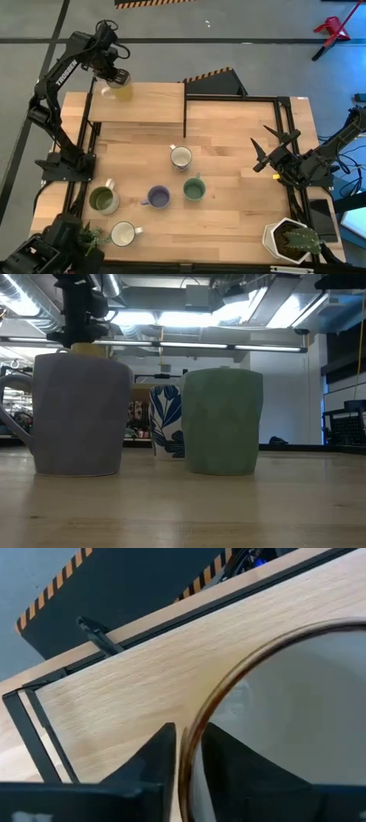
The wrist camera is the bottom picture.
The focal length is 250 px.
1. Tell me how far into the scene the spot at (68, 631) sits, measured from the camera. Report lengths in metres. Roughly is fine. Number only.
1.10
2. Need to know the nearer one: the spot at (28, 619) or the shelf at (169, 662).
shelf at (169, 662)
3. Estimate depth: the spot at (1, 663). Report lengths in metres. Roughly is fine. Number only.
1.13
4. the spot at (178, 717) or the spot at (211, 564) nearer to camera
spot at (178, 717)
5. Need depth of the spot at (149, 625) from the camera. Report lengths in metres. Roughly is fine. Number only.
0.32
